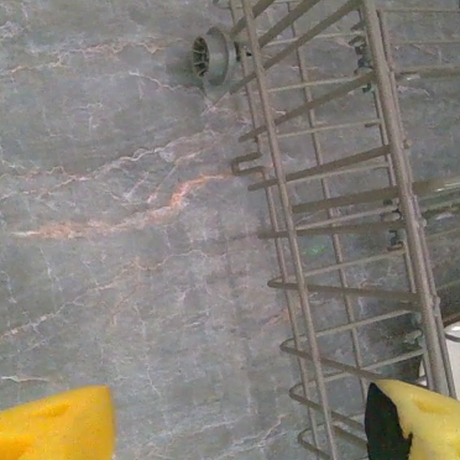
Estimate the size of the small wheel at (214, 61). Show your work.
Actual size ≈ 3.3 cm
Edge pixels: (214, 27), (214, 84)
Size in pixels = 84 − 27 = 57 px
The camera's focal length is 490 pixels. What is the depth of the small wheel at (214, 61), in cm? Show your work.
Depth = focal length × actual size / size in pixels = 490 × 3.3 / 57 = 28.4 cm
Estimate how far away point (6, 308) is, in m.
0.265
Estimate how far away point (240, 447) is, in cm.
31.8
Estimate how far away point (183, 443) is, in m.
0.302
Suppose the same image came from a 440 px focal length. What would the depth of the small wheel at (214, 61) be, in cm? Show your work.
Depth = focal length × actual size / size in pixels = 440 × 3.3 / 57 = 25.5 cm
